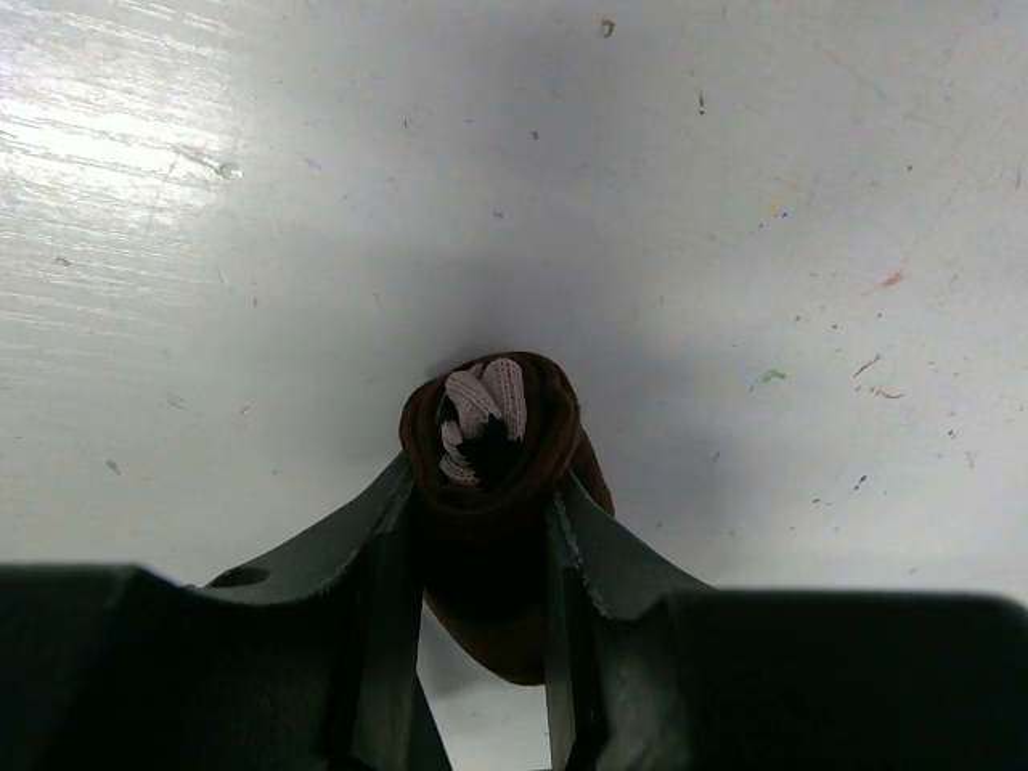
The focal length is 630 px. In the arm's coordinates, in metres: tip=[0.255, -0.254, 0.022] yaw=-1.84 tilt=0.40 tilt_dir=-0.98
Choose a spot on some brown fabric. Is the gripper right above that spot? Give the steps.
Brown fabric: at (479, 538)
Spot straight below the gripper: (486, 464)
Offset right in the image ≈ -0.007 m
Offset up in the image ≈ 0.004 m
Image right, in the arm's axes = (cos(yaw), sin(yaw)) = (cos(-1.84), sin(-1.84)) = (-0.266, -0.964)
Image up, in the arm's axes = (-sin(yaw), cos(yaw)) = (0.964, -0.266)
Move = offset right × image right + offset up × image up = -0.007 × (-0.266, -0.964) + 0.004 × (0.964, -0.266) = (0.006, 0.006) m
New position = tip + move = (0.255, -0.254) + (0.006, 0.006) = (0.261, -0.248) m
Distance to move = √(0.006² + 0.006²) = 0.008 m
Lined up (within 0.02 m)? 0.008 < 0.02, so yes
